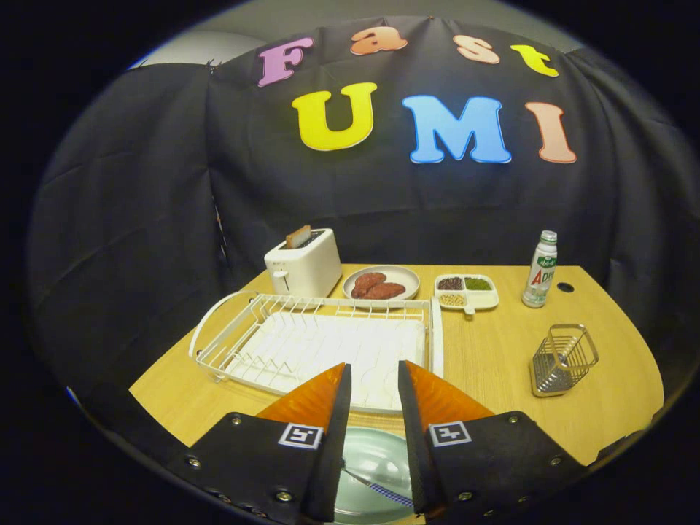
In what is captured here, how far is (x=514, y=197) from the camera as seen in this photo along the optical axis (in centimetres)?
66.4

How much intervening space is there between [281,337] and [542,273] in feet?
1.897

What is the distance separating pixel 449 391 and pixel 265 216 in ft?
3.158

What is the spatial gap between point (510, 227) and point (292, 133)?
0.893 metres

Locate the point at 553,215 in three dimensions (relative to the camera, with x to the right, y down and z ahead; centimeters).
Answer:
(74.0, -21.5, 62.8)

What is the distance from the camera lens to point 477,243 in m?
0.763

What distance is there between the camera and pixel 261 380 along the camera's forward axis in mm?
345

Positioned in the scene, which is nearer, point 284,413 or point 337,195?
point 284,413

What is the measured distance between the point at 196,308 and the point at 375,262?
2.722 feet

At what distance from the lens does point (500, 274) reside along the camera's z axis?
597 mm

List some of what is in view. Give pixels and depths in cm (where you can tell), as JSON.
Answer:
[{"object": "wooden table", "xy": [488, 350], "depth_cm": 34.4}, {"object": "white toaster", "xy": [302, 262], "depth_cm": 52.0}, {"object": "white wire dish rack", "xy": [313, 343]}, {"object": "pale green plate", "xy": [375, 460]}, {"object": "white bottle", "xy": [540, 269], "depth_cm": 38.3}, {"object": "spoon", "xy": [378, 490]}]

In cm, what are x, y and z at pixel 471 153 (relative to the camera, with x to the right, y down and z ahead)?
(39.5, -43.3, 65.4)

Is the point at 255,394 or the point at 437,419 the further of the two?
the point at 255,394

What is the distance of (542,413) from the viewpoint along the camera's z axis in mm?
176

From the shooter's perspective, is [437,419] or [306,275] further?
[306,275]

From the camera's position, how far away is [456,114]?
60.8cm

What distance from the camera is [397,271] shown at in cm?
68.0

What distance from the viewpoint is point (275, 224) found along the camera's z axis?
3.029 feet
